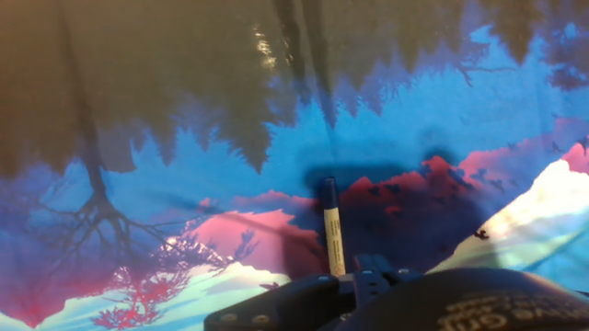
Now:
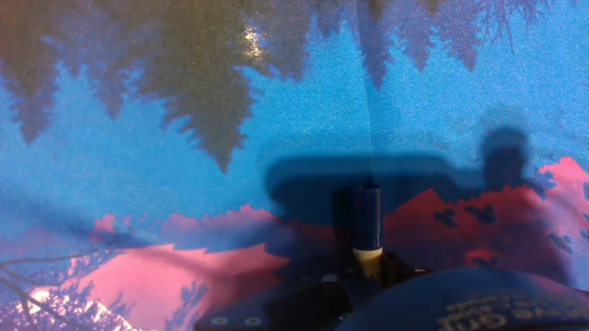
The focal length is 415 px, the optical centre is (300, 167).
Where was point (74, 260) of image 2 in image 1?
[188, 222]
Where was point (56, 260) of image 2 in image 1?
[179, 223]
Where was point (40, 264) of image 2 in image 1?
[172, 224]
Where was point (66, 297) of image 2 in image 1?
[184, 241]
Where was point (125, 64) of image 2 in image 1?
[210, 125]
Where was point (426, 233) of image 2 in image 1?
[364, 199]
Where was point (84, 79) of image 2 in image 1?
[190, 134]
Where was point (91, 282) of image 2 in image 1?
[197, 233]
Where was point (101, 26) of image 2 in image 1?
[198, 108]
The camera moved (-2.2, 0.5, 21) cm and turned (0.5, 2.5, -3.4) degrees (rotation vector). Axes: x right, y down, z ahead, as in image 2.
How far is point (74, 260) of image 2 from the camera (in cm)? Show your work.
Match in image 1: (188, 222)
Lens distortion: small
Corrected for the turn = (188, 222) rotated by (-0.5, -2.5, 3.4) degrees = (165, 219)
Shift in x = 165 - 74 = 91 px
Pixels from centre = 165 - 300 = -135 px
Depth = (focal length * move right - pixels from centre * move ahead) / shift = (415 * (-2.2) - (-135) * 21) / 91 = (-913 - (-2835)) / 91 = 1922 / 91 = 21.1 cm
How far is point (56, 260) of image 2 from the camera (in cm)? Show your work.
Match in image 1: (179, 223)
Lens distortion: small
Corrected for the turn = (179, 223) rotated by (-0.5, -2.5, 3.4) degrees = (156, 220)
Shift in x = 156 - 56 = 100 px
Pixels from centre = 156 - 300 = -144 px
Depth = (focal length * move right - pixels from centre * move ahead) / shift = (415 * (-2.2) - (-144) * 21) / 100 = (-913 - (-3024)) / 100 = 2111 / 100 = 21.1 cm
